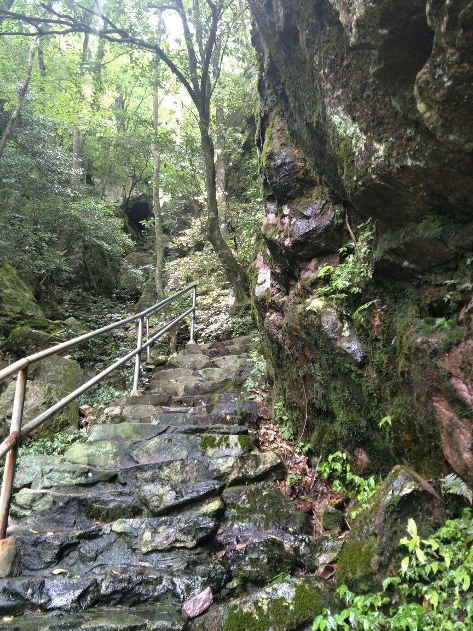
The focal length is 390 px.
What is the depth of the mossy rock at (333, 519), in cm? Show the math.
Opposite edges: (327, 505), (327, 530)
Physical size ≈ 16.2 cm
Size in the image = 530 - 505 = 25 px
Distance from the camera = focal length × physical size / size in the image = 390 × 16.2 / 25 = 252.7 cm
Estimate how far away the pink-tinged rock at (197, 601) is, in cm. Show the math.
Opposite edges: (182, 615), (212, 594)
Physical size ≈ 18.1 cm
Size in the image = √((212 - 182)² + (615 - 594)²) = 37 px
Distance from the camera = focal length × physical size / size in the image = 390 × 18.1 / 37 = 190.8 cm
